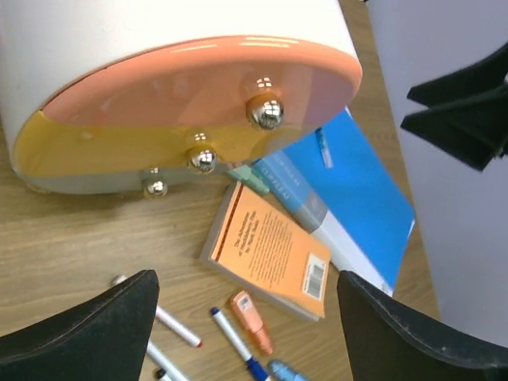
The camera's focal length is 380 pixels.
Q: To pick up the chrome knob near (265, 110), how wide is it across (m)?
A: Approximately 0.02 m.
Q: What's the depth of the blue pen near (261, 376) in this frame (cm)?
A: 43 cm or so.
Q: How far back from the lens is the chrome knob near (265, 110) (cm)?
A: The depth is 22 cm.
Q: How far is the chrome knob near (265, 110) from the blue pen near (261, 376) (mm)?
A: Just about 317 mm.
